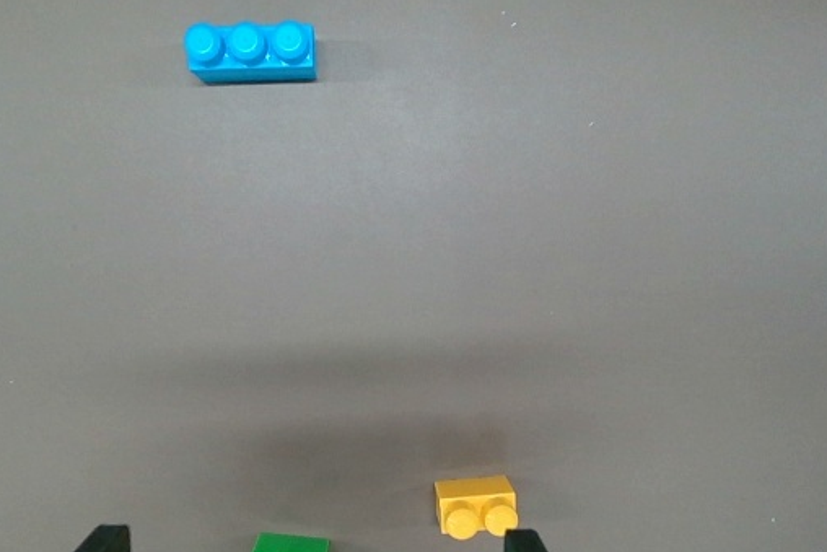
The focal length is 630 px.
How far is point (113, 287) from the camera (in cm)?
52.8
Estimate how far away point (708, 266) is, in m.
0.526
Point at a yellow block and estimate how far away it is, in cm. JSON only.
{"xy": [476, 507], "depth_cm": 50.9}
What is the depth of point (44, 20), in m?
0.501
